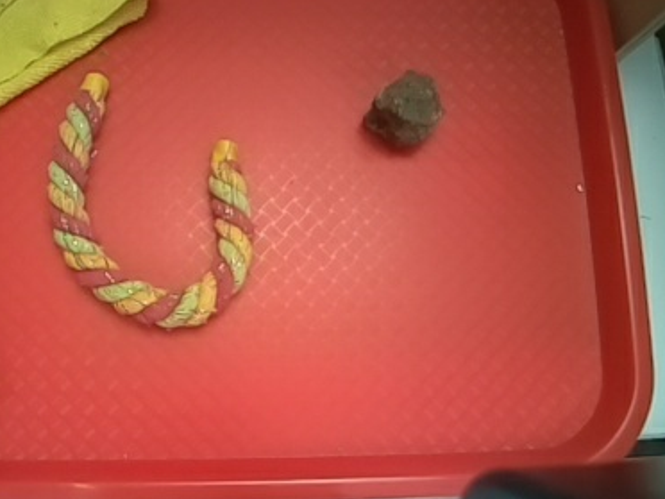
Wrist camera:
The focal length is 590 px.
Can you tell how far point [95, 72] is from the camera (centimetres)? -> 28.6 cm
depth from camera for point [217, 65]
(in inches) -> 11.7 in
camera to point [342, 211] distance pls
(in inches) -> 11.5 in
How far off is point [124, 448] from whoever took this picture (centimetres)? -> 25.3 cm
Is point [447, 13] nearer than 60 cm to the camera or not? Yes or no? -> Yes
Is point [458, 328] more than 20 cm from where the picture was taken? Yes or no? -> Yes
